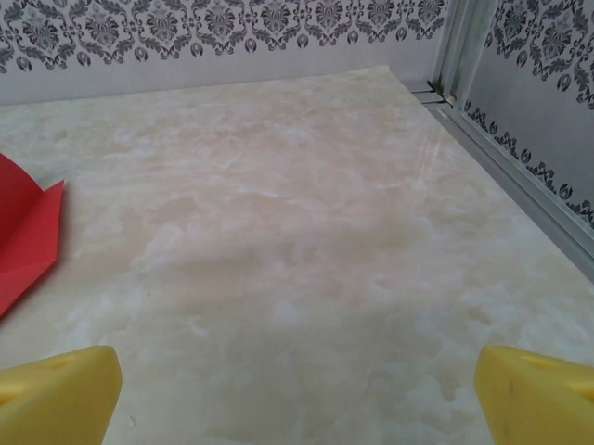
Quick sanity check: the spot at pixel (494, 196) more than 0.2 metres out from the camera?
Yes.
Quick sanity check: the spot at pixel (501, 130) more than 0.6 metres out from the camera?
No.
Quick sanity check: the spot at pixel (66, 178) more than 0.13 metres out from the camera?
Yes.
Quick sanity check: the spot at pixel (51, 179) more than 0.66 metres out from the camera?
No.
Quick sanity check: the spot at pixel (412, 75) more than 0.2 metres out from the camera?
Yes.
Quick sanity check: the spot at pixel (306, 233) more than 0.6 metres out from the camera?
No.
